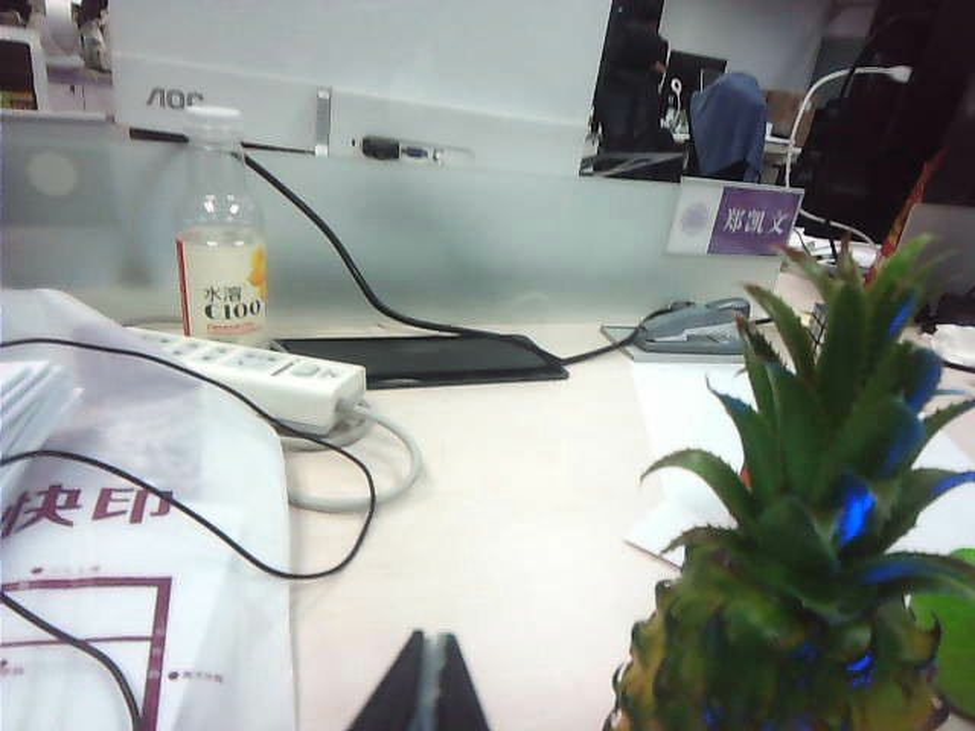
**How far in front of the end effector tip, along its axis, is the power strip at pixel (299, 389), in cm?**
~32.9 centimetres

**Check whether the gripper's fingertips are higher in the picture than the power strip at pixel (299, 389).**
no

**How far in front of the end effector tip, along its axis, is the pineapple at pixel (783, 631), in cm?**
~6.7 centimetres

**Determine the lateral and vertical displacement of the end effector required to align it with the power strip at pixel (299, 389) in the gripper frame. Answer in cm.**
left 12.8 centimetres, down 15.6 centimetres

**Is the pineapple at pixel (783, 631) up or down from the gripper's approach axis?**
down

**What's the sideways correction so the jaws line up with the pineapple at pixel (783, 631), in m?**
right 0.085 metres

